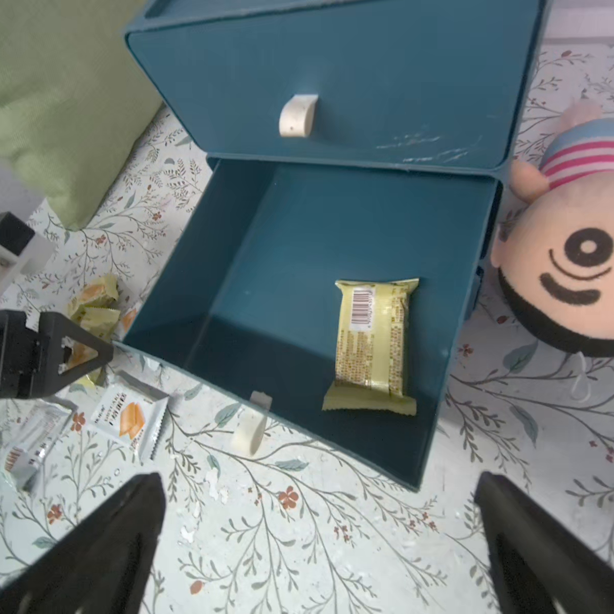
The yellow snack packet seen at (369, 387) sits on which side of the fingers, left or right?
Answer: right
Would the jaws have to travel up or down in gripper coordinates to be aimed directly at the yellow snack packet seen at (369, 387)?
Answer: down
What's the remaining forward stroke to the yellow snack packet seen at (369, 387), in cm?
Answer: 10 centimeters
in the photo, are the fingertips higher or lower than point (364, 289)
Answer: lower
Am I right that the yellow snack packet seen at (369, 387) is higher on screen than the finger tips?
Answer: yes
